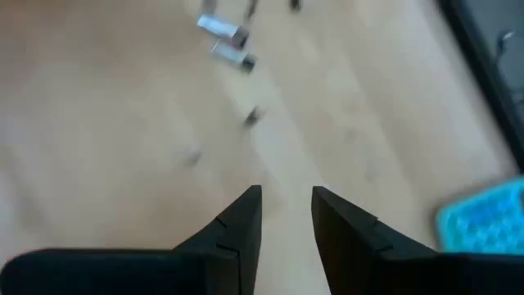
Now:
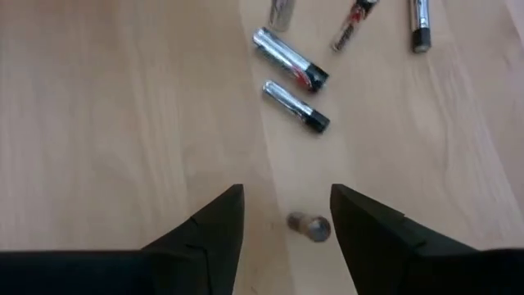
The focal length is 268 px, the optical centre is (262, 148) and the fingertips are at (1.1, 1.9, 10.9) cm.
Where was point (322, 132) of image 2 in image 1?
[252, 71]
